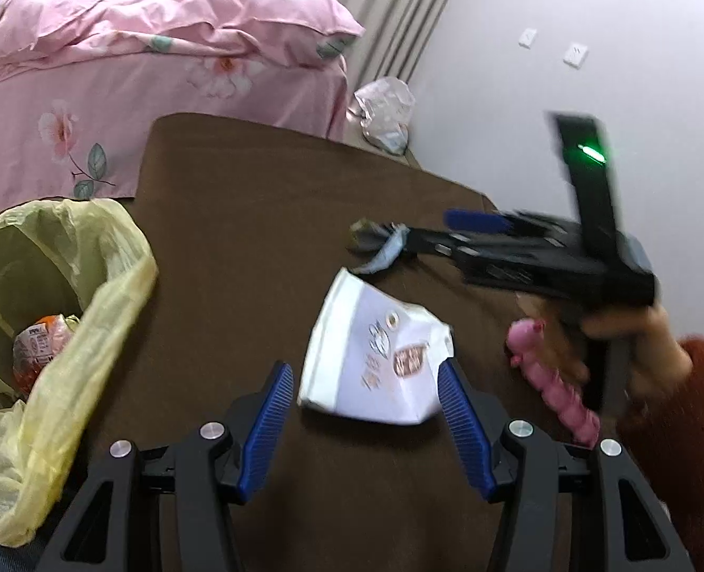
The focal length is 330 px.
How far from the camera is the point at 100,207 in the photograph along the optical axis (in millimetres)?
168

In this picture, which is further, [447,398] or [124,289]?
[124,289]

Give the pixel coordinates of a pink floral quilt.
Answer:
(119, 42)

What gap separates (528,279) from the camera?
0.15 meters

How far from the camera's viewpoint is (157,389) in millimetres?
126

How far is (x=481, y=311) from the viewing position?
0.29 metres

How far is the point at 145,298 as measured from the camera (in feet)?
0.45

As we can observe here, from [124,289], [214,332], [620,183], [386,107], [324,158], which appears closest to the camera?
[124,289]

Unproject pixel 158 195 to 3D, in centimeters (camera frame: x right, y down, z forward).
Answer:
(-14.9, -7.0, 21.0)

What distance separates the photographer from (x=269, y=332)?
17.7 centimetres

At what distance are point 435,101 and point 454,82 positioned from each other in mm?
194

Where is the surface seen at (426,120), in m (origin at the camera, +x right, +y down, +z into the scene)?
(0.420, -0.954, 1.657)

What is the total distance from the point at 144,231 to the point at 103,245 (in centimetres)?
4.4

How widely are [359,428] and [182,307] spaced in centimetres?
11.6

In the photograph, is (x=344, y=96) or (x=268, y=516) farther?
(x=344, y=96)

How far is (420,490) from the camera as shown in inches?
5.78

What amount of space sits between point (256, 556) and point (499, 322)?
0.905 feet

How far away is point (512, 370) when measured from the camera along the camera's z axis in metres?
0.24
